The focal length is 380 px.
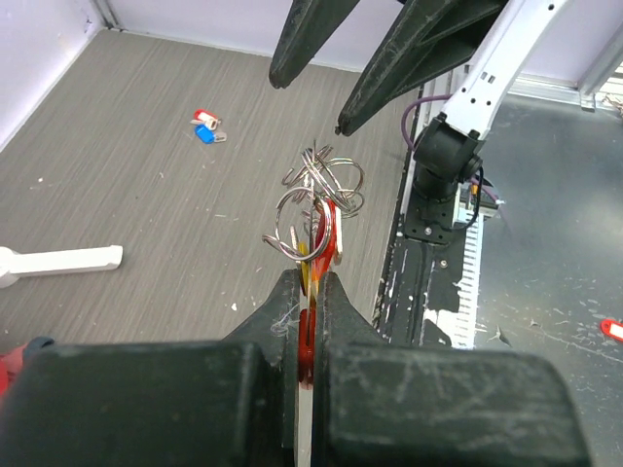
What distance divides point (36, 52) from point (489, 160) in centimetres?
86.4

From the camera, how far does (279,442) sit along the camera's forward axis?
0.212 feet

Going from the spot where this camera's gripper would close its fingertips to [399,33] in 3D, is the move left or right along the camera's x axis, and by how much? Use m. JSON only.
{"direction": "right", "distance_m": 0.032}

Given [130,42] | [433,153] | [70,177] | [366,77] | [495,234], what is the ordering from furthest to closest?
[130,42]
[70,177]
[495,234]
[433,153]
[366,77]

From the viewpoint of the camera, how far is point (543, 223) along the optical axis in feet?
1.923

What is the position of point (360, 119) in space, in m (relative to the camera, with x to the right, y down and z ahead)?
(0.018, -0.044, 0.144)

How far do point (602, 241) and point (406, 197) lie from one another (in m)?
0.299

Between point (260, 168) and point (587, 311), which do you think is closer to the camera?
point (587, 311)

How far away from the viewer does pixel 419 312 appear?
1.730 feet

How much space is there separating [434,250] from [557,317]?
7.31 inches

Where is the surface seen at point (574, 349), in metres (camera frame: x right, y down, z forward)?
(0.348, 0.151, 0.499)

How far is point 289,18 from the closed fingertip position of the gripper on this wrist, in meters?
0.096

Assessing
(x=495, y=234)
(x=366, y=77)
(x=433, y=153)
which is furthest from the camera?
(x=495, y=234)

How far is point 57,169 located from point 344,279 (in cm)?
52.9

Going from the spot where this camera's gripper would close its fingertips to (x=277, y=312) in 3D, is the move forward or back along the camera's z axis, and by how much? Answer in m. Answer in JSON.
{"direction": "back", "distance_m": 0.051}

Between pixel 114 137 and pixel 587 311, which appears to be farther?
pixel 114 137

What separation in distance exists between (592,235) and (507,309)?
0.633 feet

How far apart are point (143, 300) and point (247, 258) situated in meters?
0.159

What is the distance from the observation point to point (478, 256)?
1.849 ft

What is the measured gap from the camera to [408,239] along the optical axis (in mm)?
579

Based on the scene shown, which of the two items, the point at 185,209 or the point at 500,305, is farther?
the point at 185,209

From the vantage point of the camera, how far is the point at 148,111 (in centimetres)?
71.4

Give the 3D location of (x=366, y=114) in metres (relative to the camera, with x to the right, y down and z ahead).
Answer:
(0.021, -0.046, 0.145)

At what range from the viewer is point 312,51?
15.1 cm

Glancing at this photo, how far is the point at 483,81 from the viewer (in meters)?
0.447

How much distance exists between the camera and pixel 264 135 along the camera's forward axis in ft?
2.235

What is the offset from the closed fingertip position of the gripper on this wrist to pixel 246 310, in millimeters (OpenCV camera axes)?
(-89, 89, 385)
